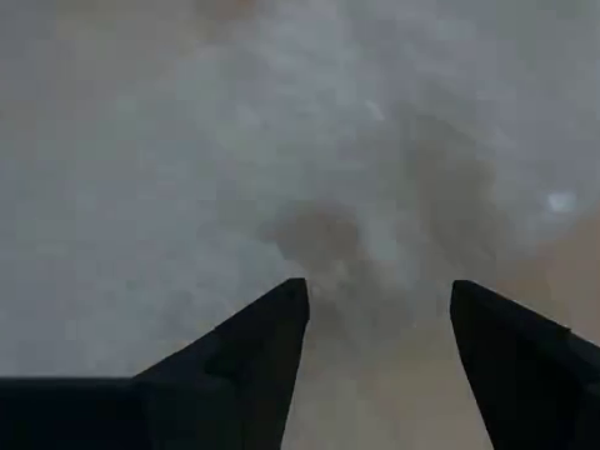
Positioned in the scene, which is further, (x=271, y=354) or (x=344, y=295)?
(x=344, y=295)

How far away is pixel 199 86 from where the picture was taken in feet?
0.44

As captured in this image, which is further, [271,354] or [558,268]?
[558,268]

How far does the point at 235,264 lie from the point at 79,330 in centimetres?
5.5

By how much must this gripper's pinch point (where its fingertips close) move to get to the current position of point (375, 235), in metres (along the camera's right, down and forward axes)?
(0.004, -0.015, 0.023)

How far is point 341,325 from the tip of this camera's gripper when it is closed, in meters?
0.03

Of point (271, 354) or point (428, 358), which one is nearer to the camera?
point (271, 354)

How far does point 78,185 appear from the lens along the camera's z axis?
0.14 meters

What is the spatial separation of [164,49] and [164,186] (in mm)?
44

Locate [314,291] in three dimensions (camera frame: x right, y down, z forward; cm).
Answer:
(0.5, 2.2, 13.3)

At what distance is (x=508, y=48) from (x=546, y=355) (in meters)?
0.11

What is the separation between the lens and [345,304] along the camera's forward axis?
132 mm

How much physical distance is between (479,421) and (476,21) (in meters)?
0.13

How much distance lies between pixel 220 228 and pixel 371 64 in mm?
72

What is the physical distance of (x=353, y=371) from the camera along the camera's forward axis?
5.21 inches

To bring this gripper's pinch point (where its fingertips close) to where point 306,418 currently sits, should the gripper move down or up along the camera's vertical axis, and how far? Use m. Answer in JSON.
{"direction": "down", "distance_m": 0.045}

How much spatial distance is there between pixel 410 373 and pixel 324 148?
79 mm

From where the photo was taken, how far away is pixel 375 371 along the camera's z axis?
13.2 centimetres

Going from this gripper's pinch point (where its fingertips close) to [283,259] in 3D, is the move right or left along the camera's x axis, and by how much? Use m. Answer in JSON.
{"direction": "left", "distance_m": 0.026}

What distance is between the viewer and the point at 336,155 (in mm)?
131

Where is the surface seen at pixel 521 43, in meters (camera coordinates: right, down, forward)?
(0.073, -0.060, 0.126)

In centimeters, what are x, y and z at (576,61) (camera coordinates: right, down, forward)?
(9.2, -5.4, 12.5)

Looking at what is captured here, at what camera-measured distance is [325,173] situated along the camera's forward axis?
132 mm

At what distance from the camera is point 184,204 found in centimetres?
13.5

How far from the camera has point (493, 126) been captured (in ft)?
0.42
